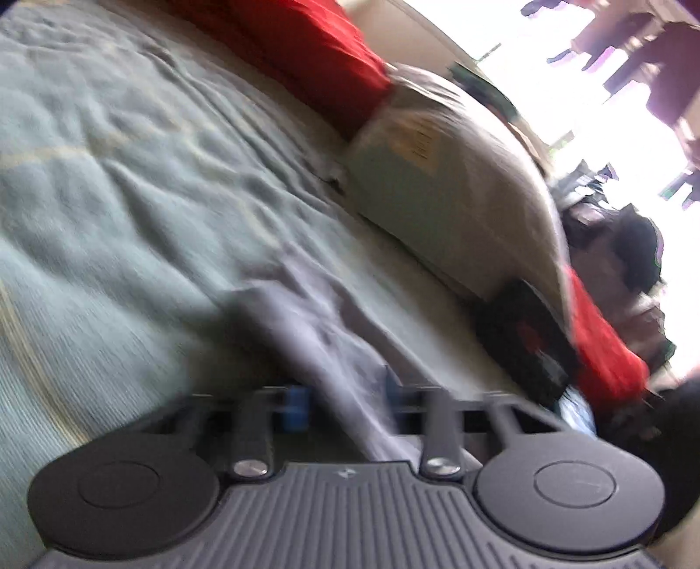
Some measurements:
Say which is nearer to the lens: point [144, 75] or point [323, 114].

Point [144, 75].

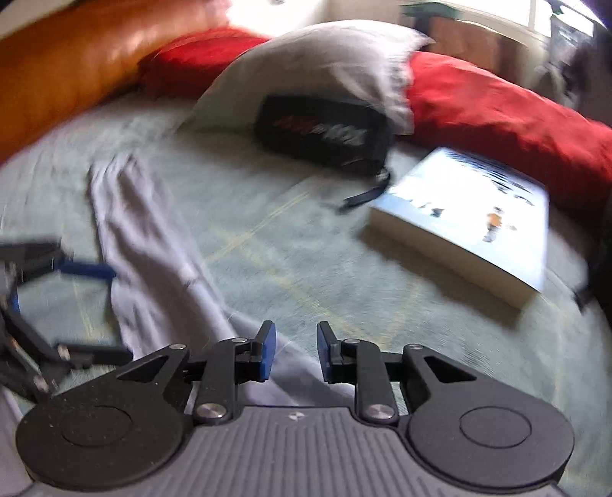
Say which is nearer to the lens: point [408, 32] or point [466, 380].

Point [466, 380].

